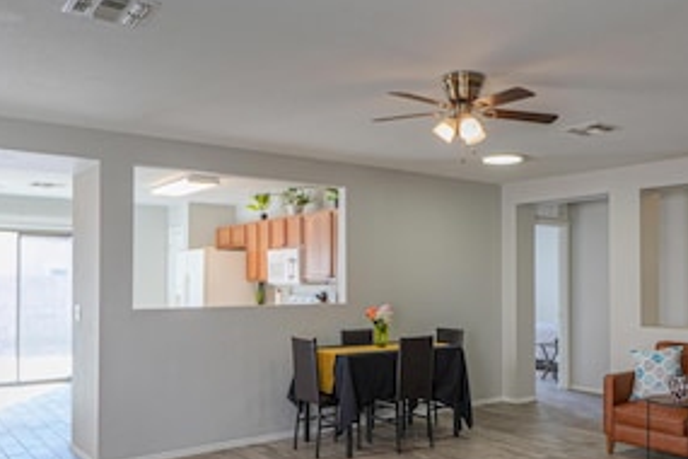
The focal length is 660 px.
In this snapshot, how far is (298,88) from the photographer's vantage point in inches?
153

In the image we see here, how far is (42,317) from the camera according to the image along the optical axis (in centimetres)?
938

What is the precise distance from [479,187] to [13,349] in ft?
21.2

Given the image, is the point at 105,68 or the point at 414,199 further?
the point at 414,199

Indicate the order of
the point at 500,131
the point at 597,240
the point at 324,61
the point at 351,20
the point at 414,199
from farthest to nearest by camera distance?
the point at 597,240 > the point at 414,199 > the point at 500,131 > the point at 324,61 > the point at 351,20

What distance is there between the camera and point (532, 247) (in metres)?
7.55

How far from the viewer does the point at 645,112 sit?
13.6 feet

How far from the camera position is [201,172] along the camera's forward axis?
220 inches

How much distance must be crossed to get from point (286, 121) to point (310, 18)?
1.87 meters

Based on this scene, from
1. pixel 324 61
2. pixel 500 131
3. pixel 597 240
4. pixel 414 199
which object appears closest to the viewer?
pixel 324 61

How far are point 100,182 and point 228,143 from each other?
3.34ft

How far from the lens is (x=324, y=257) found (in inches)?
260

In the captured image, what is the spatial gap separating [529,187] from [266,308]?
3.27 m

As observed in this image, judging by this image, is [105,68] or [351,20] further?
[105,68]

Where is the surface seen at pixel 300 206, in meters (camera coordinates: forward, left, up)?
(7.30, 0.43, 0.23)

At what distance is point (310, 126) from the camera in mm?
4851

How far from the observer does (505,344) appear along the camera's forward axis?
7.39 m

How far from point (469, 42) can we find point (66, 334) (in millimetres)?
8258

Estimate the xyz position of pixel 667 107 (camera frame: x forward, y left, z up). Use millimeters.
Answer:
(4029, -2058, 766)

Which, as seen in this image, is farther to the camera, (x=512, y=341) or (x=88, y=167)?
(x=512, y=341)

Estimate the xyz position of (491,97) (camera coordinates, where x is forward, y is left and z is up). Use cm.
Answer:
(357, -82, 71)

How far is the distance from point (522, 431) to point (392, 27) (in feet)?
14.1

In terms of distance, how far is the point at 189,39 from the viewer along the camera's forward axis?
3209 millimetres
